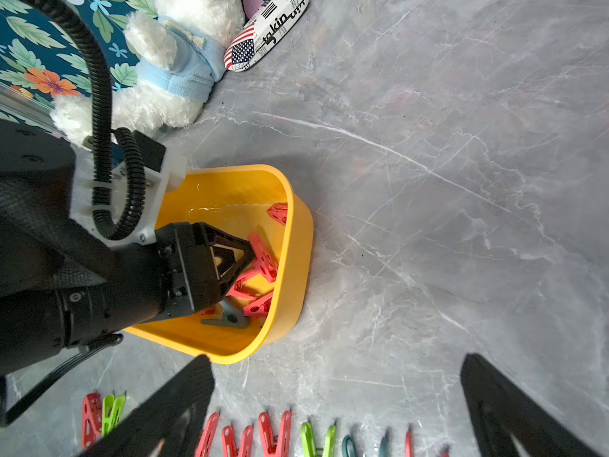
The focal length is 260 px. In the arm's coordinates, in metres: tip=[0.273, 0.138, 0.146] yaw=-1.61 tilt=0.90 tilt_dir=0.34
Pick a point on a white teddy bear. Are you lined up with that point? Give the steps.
White teddy bear: at (181, 43)
Going straight down, the gripper lands at: (402, 343)
Offset right in the picture ≈ -0.238 m
Offset up in the picture ≈ 0.334 m
Picture right, in the arm's axes = (cos(yaw), sin(yaw)) = (cos(-1.61), sin(-1.61)) = (-0.039, -0.999)
Picture up, in the arm's axes = (-sin(yaw), cos(yaw)) = (0.999, -0.039)
Move = offset right · picture right + offset up · picture up = -0.238 · (-0.039, -0.999) + 0.334 · (0.999, -0.039) = (0.343, 0.225) m
Target = tip + move = (0.273, 0.138) + (0.343, 0.225) = (0.616, 0.363) m
Distance to move = √(0.343² + 0.225²) = 0.410 m
Lined up (within 0.02 m)? 0.410 ≥ 0.02, so no
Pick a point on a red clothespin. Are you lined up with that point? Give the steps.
Red clothespin: at (214, 419)
Going straight down, the gripper lands at: (402, 343)
Offset right in the picture ≈ -0.193 m
Offset up in the picture ≈ -0.074 m
Picture right, in the arm's axes = (cos(yaw), sin(yaw)) = (cos(-1.61), sin(-1.61)) = (-0.039, -0.999)
Picture up, in the arm's axes = (-sin(yaw), cos(yaw)) = (0.999, -0.039)
Move = offset right · picture right + offset up · picture up = -0.193 · (-0.039, -0.999) + (-0.074) · (0.999, -0.039) = (-0.066, 0.196) m
Target = tip + move = (0.273, 0.138) + (-0.066, 0.196) = (0.207, 0.334) m
Distance to move = √((-0.066)² + 0.196²) = 0.207 m
Lined up (within 0.02 m)? 0.207 ≥ 0.02, so no
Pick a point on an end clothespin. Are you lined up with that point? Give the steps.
End clothespin: at (229, 441)
Going straight down, the gripper lands at: (402, 343)
Offset right in the picture ≈ -0.171 m
Offset up in the picture ≈ -0.088 m
Picture right, in the arm's axes = (cos(yaw), sin(yaw)) = (cos(-1.61), sin(-1.61)) = (-0.039, -0.999)
Picture up, in the arm's axes = (-sin(yaw), cos(yaw)) = (0.999, -0.039)
Move = offset right · picture right + offset up · picture up = -0.171 · (-0.039, -0.999) + (-0.088) · (0.999, -0.039) = (-0.081, 0.174) m
Target = tip + move = (0.273, 0.138) + (-0.081, 0.174) = (0.192, 0.312) m
Distance to move = √((-0.081)² + 0.174²) = 0.192 m
Lined up (within 0.02 m)? 0.192 ≥ 0.02, so no
